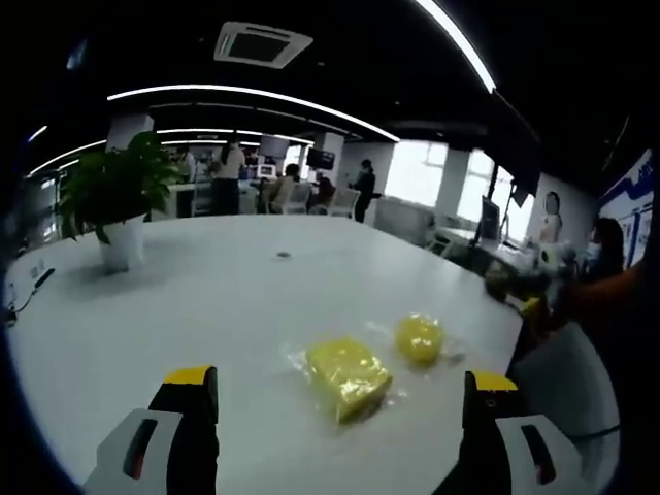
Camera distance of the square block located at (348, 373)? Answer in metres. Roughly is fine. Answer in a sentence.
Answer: From where the picture was taken, the square block located at (348, 373) is about 0.22 metres away.
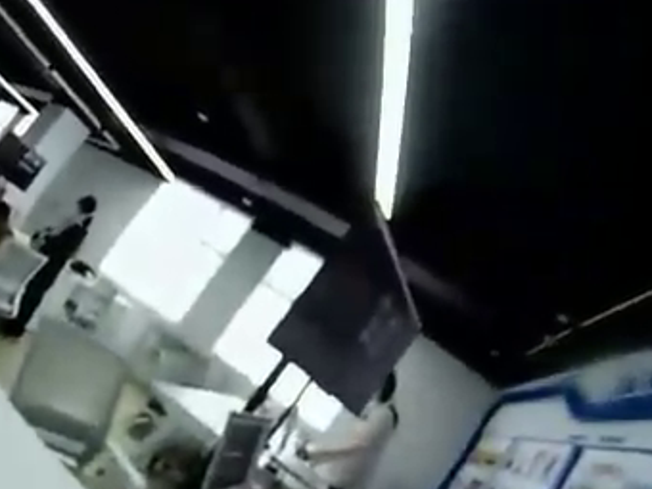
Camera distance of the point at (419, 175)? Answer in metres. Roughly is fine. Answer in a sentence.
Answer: From where the picture was taken, the point at (419, 175) is about 2.73 metres away.
